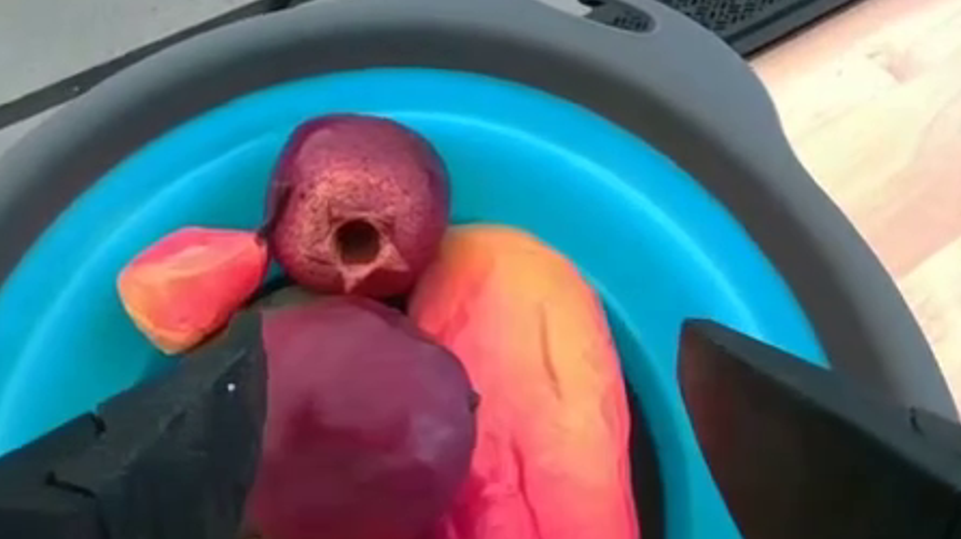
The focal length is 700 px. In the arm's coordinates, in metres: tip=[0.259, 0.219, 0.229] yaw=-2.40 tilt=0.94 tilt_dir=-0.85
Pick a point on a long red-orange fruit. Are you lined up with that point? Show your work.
Long red-orange fruit: at (526, 391)
Going straight down, the gripper lands at: (461, 383)
Gap right in the picture ≈ 0.015 m
Gap up in the picture ≈ 0.008 m
Picture right, in the arm's axes = (cos(yaw), sin(yaw)) = (cos(-2.40), sin(-2.40)) = (-0.737, -0.675)
Picture up, in the arm's axes = (-sin(yaw), cos(yaw)) = (0.675, -0.737)
Move = gap right · picture right + gap up · picture up = 0.015 · (-0.737, -0.675) + 0.008 · (0.675, -0.737) = (-0.006, -0.016) m
Target = tip + move = (0.259, 0.219) + (-0.006, -0.016) = (0.253, 0.203) m
Length of the move = √((-0.006)² + (-0.016)²) = 0.017 m
Lined up (within 0.02 m)? 0.017 < 0.02, so yes
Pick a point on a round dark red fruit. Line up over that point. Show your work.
Round dark red fruit: at (356, 432)
Going straight down, the gripper lands at: (461, 383)
Gap right in the picture ≈ -0.019 m
Gap up in the picture ≈ -0.009 m
Picture right, in the arm's axes = (cos(yaw), sin(yaw)) = (cos(-2.40), sin(-2.40)) = (-0.737, -0.675)
Picture up, in the arm's axes = (-sin(yaw), cos(yaw)) = (0.675, -0.737)
Move = gap right · picture right + gap up · picture up = -0.019 · (-0.737, -0.675) + (-0.009) · (0.675, -0.737) = (0.008, 0.019) m
Target = tip + move = (0.259, 0.219) + (0.008, 0.019) = (0.267, 0.238) m
Length of the move = √(0.008² + 0.019²) = 0.021 m
Lined up to begin with (within 0.02 m)? 0.021 ≥ 0.02, so no
